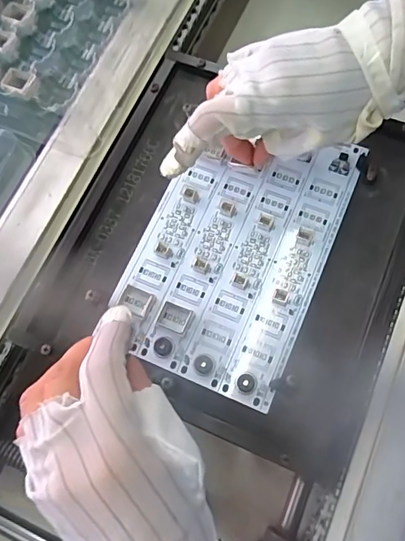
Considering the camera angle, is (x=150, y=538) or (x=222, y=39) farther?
(x=222, y=39)

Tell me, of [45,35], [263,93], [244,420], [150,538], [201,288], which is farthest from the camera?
[45,35]

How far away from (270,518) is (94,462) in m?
0.232

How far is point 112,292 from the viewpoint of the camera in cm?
33.2

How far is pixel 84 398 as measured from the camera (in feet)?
0.720

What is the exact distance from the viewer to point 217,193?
349mm

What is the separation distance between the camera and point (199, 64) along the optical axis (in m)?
0.378

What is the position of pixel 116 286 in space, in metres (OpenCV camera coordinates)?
(-0.060, 0.011, 0.334)

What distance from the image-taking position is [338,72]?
256 millimetres

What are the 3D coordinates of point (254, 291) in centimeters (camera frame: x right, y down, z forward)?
(3.7, 1.5, 32.3)

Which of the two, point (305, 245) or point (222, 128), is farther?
point (305, 245)

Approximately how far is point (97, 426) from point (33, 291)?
0.152 metres

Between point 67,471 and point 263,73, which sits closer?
point 67,471

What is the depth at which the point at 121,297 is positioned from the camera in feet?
1.084

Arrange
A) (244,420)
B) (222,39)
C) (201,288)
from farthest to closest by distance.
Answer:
(222,39), (201,288), (244,420)

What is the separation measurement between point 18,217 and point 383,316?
0.271 meters

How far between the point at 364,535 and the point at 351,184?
0.757 ft

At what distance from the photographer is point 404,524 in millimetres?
265

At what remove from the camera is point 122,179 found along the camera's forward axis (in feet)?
1.186

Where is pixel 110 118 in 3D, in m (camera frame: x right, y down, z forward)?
(-0.071, -0.120, 0.368)

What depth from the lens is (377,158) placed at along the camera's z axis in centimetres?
34.3

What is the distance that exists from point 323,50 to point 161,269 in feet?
0.577

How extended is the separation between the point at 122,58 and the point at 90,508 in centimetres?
32.1
